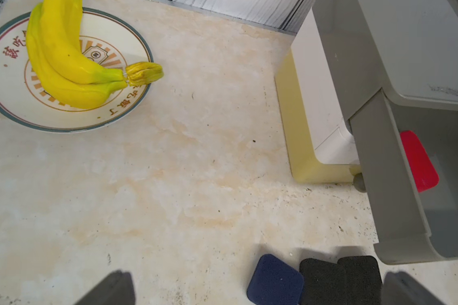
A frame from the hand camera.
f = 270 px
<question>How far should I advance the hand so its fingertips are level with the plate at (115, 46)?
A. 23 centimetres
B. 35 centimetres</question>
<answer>B</answer>
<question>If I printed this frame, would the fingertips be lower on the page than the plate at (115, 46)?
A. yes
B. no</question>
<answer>A</answer>
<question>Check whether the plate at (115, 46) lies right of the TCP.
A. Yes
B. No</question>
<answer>B</answer>
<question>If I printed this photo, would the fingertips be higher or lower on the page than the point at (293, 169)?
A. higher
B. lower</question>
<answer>B</answer>
